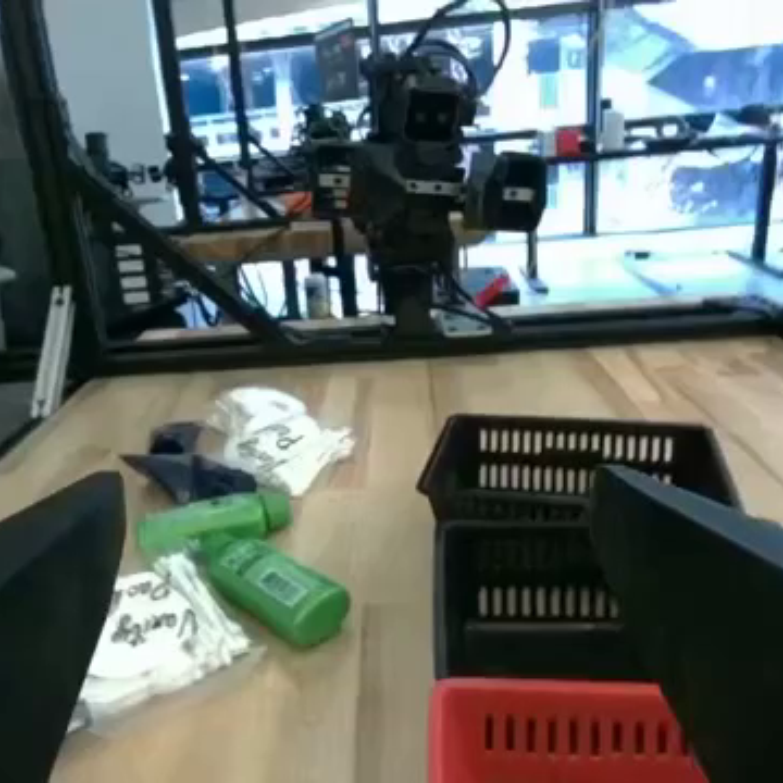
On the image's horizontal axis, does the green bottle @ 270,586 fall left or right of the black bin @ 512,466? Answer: left
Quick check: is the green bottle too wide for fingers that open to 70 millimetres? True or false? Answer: false
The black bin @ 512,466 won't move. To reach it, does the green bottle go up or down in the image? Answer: up
